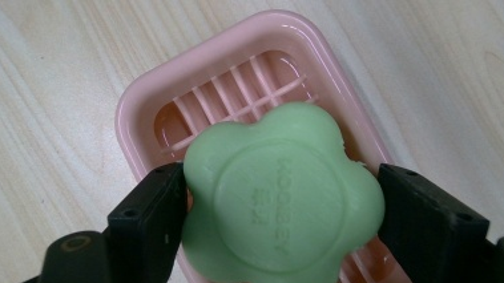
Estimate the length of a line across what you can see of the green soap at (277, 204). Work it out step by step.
Real size ~ 4.8 cm
Edge pixels: (195, 139), (343, 256)
Size in pixels = sqrt((343 - 195)**2 + (256 - 139)**2) = 189 px
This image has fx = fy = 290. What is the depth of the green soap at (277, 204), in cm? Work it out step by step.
Distance = focal length * real size / size in pixels = 290 * 4.8 / 189 = 7.4 cm
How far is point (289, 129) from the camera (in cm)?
7.2
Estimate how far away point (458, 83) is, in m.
0.128
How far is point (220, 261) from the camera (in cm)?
7.4
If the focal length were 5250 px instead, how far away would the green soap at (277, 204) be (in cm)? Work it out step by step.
Distance = focal length * real size / size in pixels = 5250 * 4.8 / 189 = 133.3 cm
